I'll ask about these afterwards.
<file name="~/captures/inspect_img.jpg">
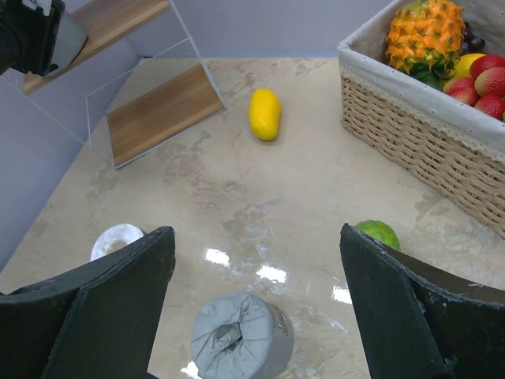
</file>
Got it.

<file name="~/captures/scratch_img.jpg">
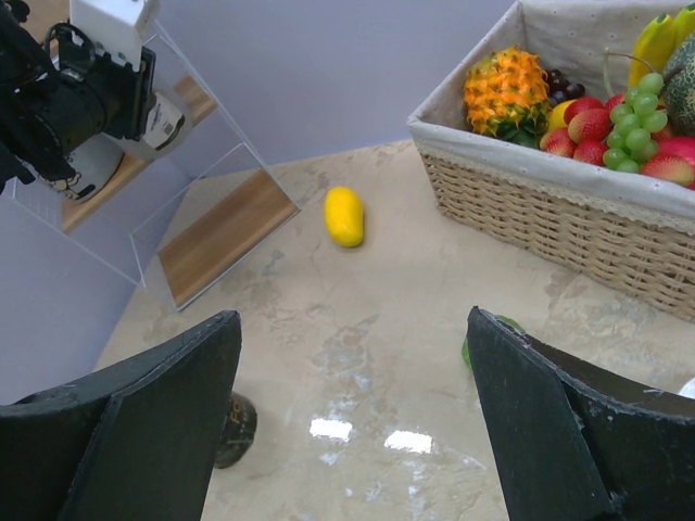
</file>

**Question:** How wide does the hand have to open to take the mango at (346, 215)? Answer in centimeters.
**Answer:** 7 cm

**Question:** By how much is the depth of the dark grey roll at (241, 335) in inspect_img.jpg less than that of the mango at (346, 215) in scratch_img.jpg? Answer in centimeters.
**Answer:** 30 cm

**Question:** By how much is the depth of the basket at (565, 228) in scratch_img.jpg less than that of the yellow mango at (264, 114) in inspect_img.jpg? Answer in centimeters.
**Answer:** 13 cm

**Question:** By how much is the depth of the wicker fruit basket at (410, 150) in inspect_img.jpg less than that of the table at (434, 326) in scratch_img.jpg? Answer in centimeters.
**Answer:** 9 cm

